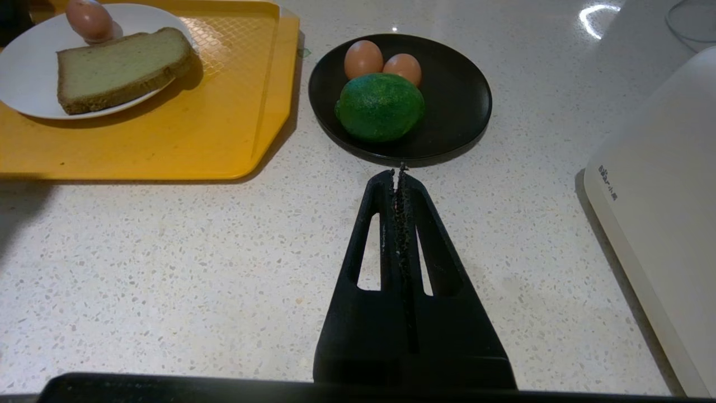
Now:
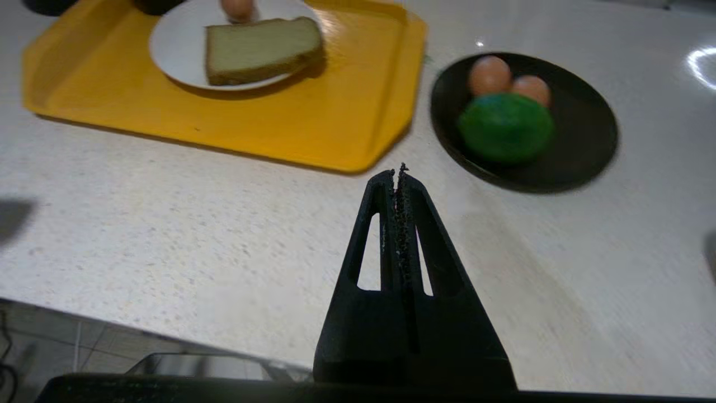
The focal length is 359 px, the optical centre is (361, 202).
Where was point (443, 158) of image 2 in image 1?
[331, 148]
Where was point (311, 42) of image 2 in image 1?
[177, 53]
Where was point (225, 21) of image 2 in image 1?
[82, 43]
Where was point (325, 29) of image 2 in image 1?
[197, 37]
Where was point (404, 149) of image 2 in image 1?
[291, 145]
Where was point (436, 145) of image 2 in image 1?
[322, 136]
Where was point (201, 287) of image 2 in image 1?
[86, 331]
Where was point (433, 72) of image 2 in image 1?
[312, 64]
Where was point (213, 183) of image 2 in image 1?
[89, 218]
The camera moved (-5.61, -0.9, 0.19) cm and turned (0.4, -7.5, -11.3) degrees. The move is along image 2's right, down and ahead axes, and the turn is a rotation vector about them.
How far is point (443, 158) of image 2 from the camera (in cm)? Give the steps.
In image 1: (331, 148)
Lens distortion: small
With the camera's turn undone = (331, 148) rotated by (-0.4, 7.5, 11.3) degrees = (389, 150)
Disparity in x = 389 − 443 = -54 px
Pixels from centre = 389 − 361 = 28 px
Depth = (focal length × move right − pixels from centre × move ahead) ÷ disparity = (359 × (-5.61) − 28 × 0.19) ÷ (-54) = (-2013.99 − 5.32) ÷ (-54) = -2019.31 ÷ (-54) = 37.4 cm
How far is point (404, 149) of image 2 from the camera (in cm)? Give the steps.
In image 1: (291, 145)
Lens distortion: small
With the camera's turn undone = (291, 145) rotated by (-0.4, 7.5, 11.3) degrees = (351, 141)
Disparity in x = 351 − 404 = -53 px
Pixels from centre = 351 − 361 = -10 px
Depth = (focal length × move right − pixels from centre × move ahead) ÷ disparity = (359 × (-5.61) − (-10) × 0.19) ÷ (-53) = (-2013.99 − (-1.9)) ÷ (-53) = -2012.09 ÷ (-53) = 38.0 cm
